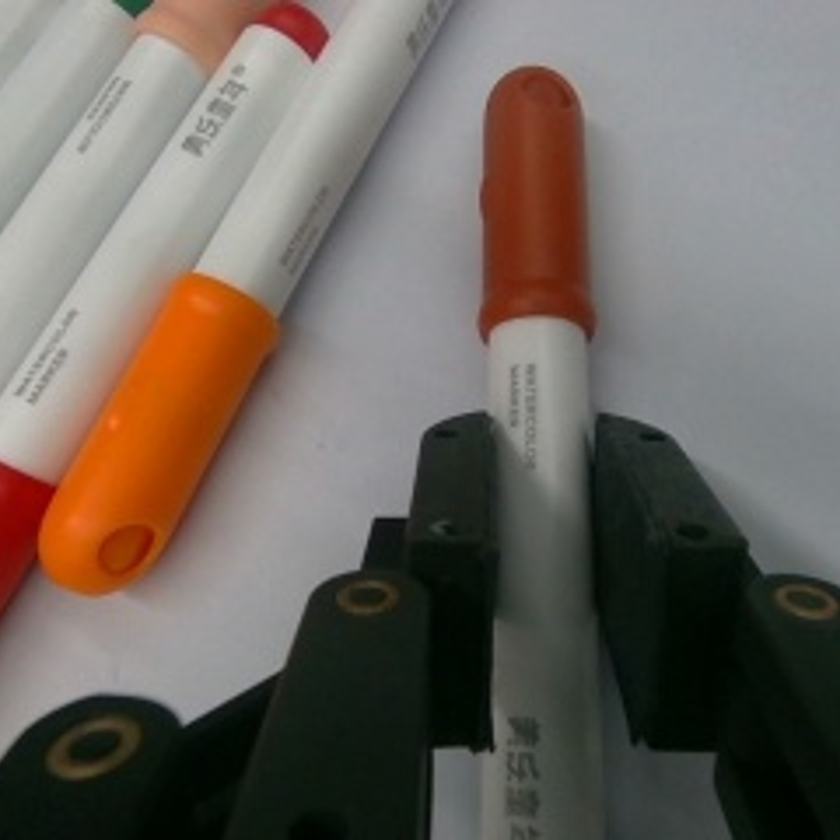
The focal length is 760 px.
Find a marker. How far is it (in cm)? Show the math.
Position in the image: (152, 439)
Edges: (200, 262), (283, 307)
Span in pixels = sqrt((283 - 200)**2 + (307 - 262)**2) = 94 px
True span ~ 1.4 cm
Depth = focal length * true span / span in pixels = 760 * 1.4 / 94 = 11.3 cm
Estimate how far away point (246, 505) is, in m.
0.116
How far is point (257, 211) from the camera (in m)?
0.118
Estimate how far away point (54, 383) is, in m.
0.110
